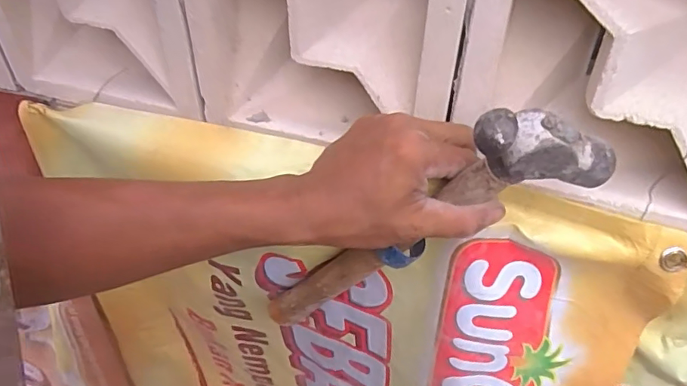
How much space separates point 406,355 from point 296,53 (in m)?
0.30

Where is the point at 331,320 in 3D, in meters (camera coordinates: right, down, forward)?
(-0.013, 0.132, 0.517)

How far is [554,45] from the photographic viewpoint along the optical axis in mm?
338

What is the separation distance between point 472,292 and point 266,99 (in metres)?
0.23

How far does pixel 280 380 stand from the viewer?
2.129 feet

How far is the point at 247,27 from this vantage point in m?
0.39

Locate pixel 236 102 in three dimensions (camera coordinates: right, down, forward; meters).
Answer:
(-0.088, -0.074, 0.414)

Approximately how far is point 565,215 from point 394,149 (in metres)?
0.14

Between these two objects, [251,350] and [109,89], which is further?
[251,350]

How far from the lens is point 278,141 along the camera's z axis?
0.40 metres

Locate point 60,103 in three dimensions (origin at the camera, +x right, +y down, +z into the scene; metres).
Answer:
(-0.263, -0.083, 0.467)

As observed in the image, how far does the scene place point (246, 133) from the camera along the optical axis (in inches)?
15.91

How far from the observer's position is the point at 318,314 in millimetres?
523

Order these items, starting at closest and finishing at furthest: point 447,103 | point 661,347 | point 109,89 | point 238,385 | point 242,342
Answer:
point 447,103, point 661,347, point 109,89, point 242,342, point 238,385

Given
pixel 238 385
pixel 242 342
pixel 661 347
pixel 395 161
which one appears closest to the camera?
pixel 395 161

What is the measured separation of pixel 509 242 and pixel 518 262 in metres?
0.02

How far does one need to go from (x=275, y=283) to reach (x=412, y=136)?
246 mm

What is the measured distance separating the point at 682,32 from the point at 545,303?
208mm

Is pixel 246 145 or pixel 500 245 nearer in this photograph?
pixel 500 245

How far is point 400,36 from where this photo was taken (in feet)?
1.12

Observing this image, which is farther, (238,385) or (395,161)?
(238,385)

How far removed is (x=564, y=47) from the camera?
13.35 inches

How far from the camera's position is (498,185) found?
30.2cm
